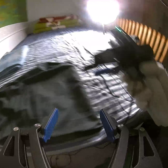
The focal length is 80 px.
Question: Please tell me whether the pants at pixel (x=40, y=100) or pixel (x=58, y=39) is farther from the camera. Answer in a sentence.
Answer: Looking at the pants at pixel (x=40, y=100) and pixel (x=58, y=39), the one further back is pixel (x=58, y=39).

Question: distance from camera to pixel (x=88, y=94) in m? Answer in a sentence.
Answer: From the look of it, pixel (x=88, y=94) is 0.229 m from the camera.

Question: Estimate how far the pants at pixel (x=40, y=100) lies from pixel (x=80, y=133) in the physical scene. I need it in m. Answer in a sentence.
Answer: The straight-line distance between pixel (x=80, y=133) and the pants at pixel (x=40, y=100) is 0.134 m.

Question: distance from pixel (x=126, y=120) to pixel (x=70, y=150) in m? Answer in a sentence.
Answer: The vector from pixel (x=126, y=120) to pixel (x=70, y=150) has a length of 0.161 m.

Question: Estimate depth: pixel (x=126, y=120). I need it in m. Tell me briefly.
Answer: The range from the camera to pixel (x=126, y=120) is 0.176 m.

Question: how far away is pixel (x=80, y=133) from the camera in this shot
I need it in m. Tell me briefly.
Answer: From the lens, pixel (x=80, y=133) is about 0.155 m away.

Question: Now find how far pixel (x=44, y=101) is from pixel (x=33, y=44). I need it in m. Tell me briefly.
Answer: The estimated distance from pixel (x=44, y=101) to pixel (x=33, y=44) is 0.694 m.

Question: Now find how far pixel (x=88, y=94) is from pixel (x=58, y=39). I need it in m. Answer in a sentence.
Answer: A straight line from pixel (x=58, y=39) to pixel (x=88, y=94) would be 0.603 m long.

